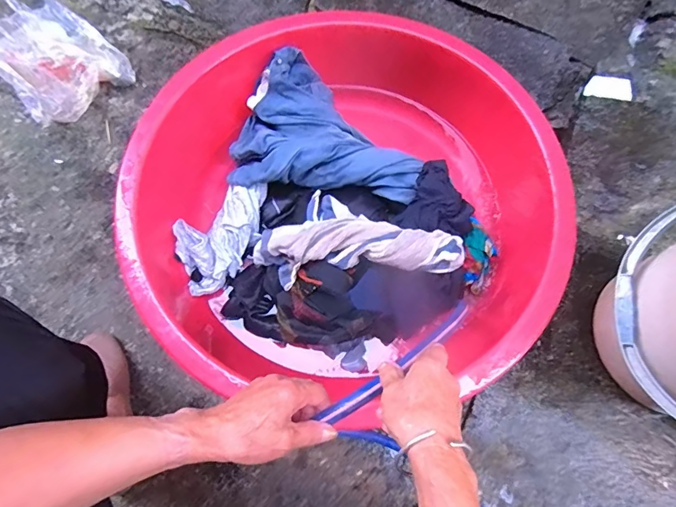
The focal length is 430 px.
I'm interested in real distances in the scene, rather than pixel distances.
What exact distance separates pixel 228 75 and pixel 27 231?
1.514 ft

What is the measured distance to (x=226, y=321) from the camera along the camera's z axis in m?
0.717

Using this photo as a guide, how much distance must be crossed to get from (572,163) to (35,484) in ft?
3.143

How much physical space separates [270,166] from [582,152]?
0.637m

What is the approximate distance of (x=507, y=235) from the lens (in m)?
0.759

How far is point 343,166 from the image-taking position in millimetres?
733

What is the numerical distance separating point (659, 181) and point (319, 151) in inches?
27.05

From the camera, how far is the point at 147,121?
66.9 cm

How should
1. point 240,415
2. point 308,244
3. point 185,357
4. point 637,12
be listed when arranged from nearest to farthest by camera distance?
point 240,415 → point 185,357 → point 308,244 → point 637,12

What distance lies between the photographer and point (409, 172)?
709 mm

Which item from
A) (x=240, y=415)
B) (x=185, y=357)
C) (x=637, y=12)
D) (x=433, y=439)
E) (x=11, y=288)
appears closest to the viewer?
(x=433, y=439)

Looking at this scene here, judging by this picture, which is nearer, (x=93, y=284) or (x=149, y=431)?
(x=149, y=431)

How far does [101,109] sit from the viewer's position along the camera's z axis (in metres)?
0.865

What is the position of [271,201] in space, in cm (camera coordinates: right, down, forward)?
(-11.9, -9.4, 77.1)

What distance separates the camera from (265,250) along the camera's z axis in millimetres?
693

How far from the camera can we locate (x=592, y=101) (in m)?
0.913

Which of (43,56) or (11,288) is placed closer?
(11,288)

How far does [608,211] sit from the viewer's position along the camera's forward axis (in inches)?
33.02

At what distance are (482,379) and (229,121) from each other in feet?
1.974

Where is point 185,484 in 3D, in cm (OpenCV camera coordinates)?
(-23.6, 35.7, 66.2)

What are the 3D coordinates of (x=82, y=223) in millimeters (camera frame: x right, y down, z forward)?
(-472, -56, 790)

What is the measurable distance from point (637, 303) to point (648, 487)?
0.301m
